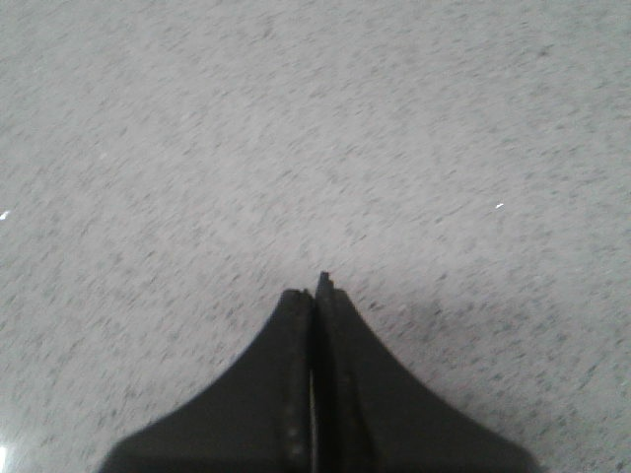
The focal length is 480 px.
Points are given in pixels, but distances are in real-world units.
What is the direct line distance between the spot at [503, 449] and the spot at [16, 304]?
29.4 centimetres
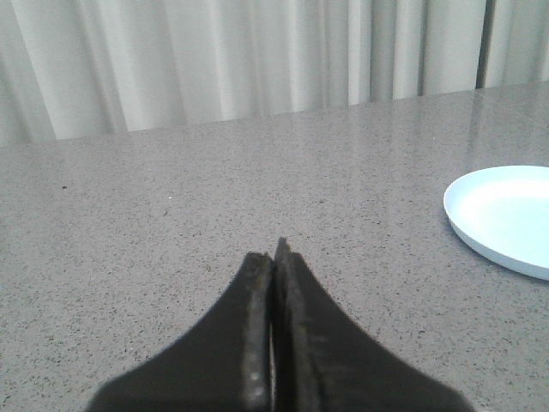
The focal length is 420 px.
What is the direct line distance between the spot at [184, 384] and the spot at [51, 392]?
29.2 centimetres
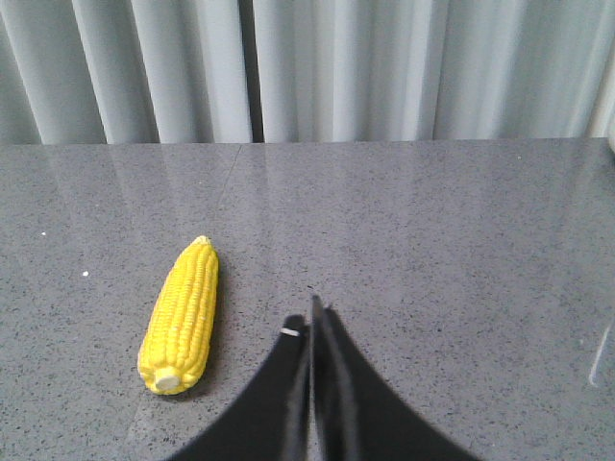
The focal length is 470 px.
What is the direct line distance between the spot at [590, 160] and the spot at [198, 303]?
59.1 centimetres
